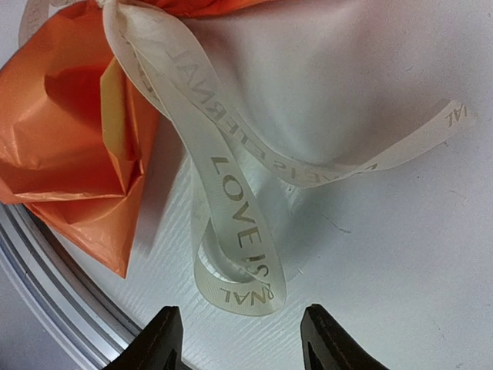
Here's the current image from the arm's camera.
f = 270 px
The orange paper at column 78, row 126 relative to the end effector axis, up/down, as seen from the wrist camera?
65mm up.
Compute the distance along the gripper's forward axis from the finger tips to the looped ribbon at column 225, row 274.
48mm.
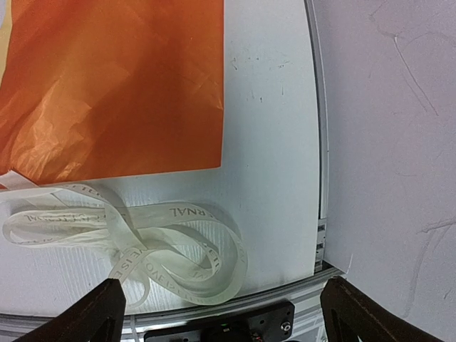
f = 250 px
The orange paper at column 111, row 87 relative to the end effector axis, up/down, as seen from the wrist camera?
66mm up.
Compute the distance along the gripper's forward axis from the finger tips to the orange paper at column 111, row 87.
167mm.
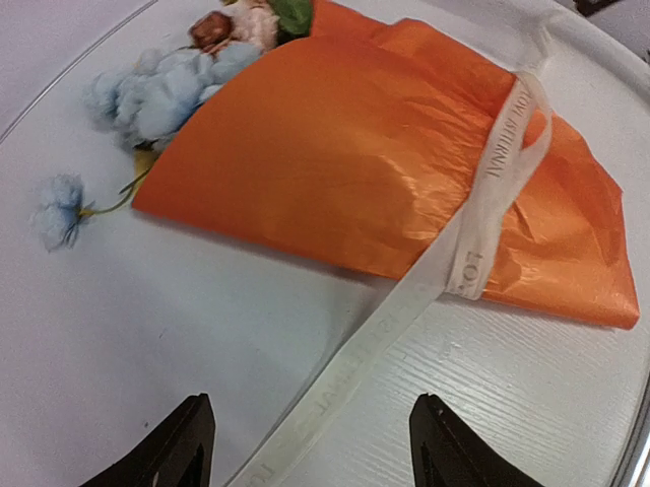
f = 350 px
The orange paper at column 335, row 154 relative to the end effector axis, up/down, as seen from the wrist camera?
48mm up.
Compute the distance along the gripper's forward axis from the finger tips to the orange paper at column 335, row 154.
127mm.
